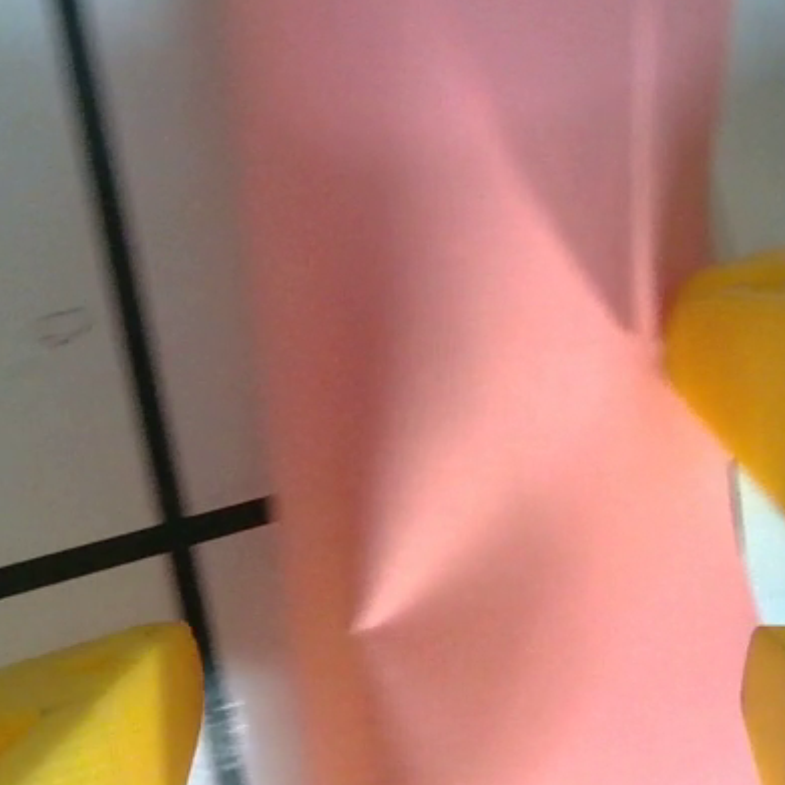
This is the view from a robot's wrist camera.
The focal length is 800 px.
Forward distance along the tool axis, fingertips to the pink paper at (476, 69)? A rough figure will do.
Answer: The pink paper at (476, 69): 0.06 metres.
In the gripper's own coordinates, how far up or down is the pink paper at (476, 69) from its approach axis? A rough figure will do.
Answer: It's 0.06 metres up in the gripper's frame.
